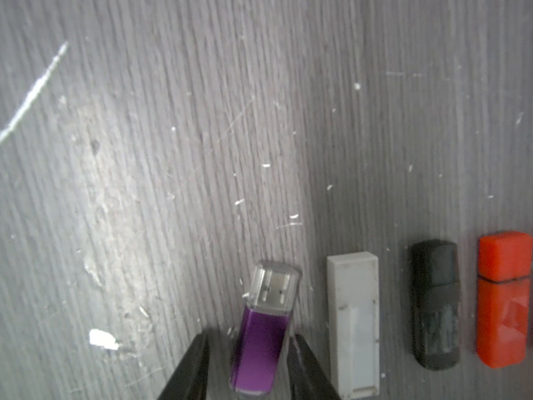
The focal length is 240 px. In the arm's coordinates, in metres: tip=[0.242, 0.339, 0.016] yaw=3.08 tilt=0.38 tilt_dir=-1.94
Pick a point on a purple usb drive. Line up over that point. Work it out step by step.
Purple usb drive: at (259, 348)
Going straight down, the gripper lands at: (255, 345)
Offset right in the picture ≈ 0.001 m
Offset up in the picture ≈ 0.002 m
Picture right, in the arm's axes = (cos(yaw), sin(yaw)) = (cos(3.08), sin(3.08)) = (-0.998, 0.062)
Picture up, in the arm's axes = (-sin(yaw), cos(yaw)) = (-0.062, -0.998)
Move = offset right · picture right + offset up · picture up = 0.001 · (-0.998, 0.062) + 0.002 · (-0.062, -0.998) = (-0.001, -0.002) m
Target = tip + move = (0.242, 0.339) + (-0.001, -0.002) = (0.241, 0.337) m
Distance to move = √((-0.001)² + (-0.002)²) = 0.002 m
Lined up before moving (within 0.02 m)? 0.002 < 0.02, so yes
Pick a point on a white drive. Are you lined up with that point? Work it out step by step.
White drive: at (355, 326)
Going straight down, the gripper lands at: (255, 345)
Offset right in the picture ≈ 0.038 m
Offset up in the picture ≈ 0.009 m
Picture right, in the arm's axes = (cos(yaw), sin(yaw)) = (cos(3.08), sin(3.08)) = (-0.998, 0.062)
Picture up, in the arm's axes = (-sin(yaw), cos(yaw)) = (-0.062, -0.998)
Move = offset right · picture right + offset up · picture up = 0.038 · (-0.998, 0.062) + 0.009 · (-0.062, -0.998) = (-0.038, -0.007) m
Target = tip + move = (0.242, 0.339) + (-0.038, -0.007) = (0.204, 0.332) m
Distance to move = √((-0.038)² + (-0.007)²) = 0.039 m
Lined up (within 0.02 m)? 0.039 ≥ 0.02, so no
